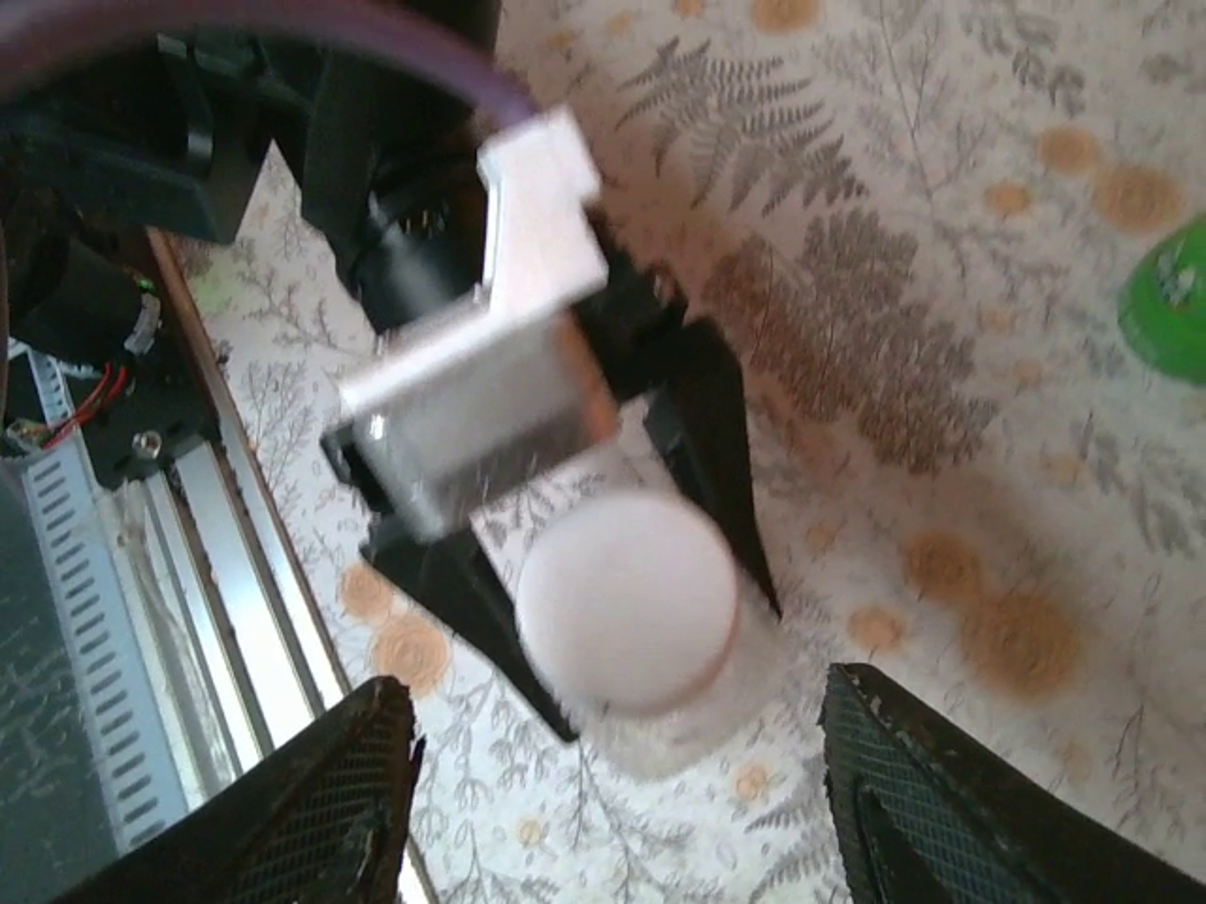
**Question:** Ignore everything else; how wide is the white cap at <626, 597>? Give it in cm.
**Answer:** ~3.8 centimetres

**Question:** Distance of the white cap at <626, 597> relative to the green bottle at <1161, 311>? Give it in cm.
**Answer:** ~28.6 centimetres

